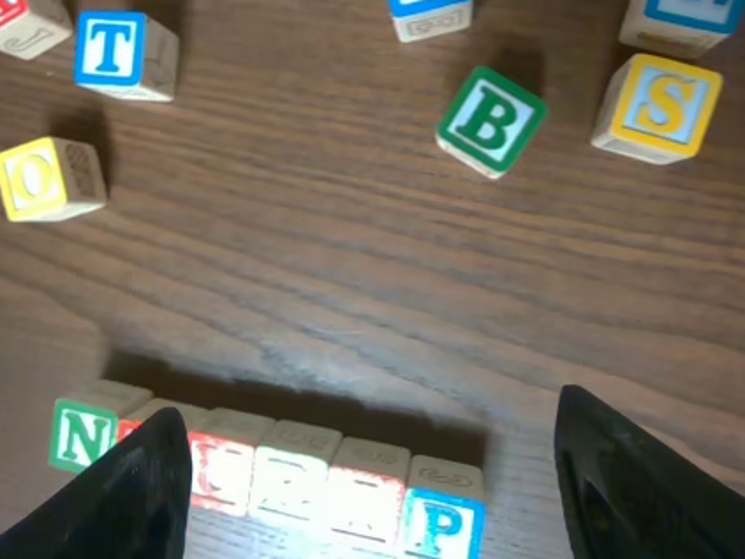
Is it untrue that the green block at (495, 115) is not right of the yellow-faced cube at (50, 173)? Yes.
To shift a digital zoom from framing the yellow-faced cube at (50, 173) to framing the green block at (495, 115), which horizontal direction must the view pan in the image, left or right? Right.
